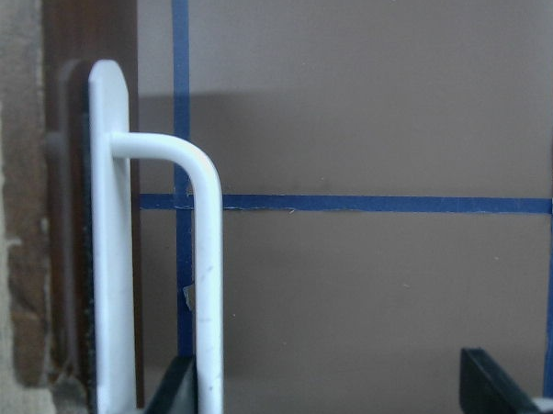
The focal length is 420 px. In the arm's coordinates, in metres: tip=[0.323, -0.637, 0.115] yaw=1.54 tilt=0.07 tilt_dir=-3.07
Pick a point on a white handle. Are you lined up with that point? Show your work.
White handle: pixel (115, 144)
Where the gripper would land: (317, 291)
Error right in the image ~ -0.059 m
Error up in the image ~ 0.077 m
Image right, in the arm's axes = (cos(yaw), sin(yaw)) = (cos(1.54), sin(1.54)) = (0.031, 1.000)
Image up, in the arm's axes = (-sin(yaw), cos(yaw)) = (-1.000, 0.031)
Move = error right * image right + error up * image up = -0.059 * (0.031, 1.000) + 0.077 * (-1.000, 0.031) = (-0.079, -0.057) m
Target = tip + move = (0.323, -0.637) + (-0.079, -0.057) = (0.244, -0.694) m
Length of the move = sqrt((-0.079)**2 + (-0.057)**2) = 0.097 m
Lined up (within 0.02 m)? 0.097 >= 0.02, so no
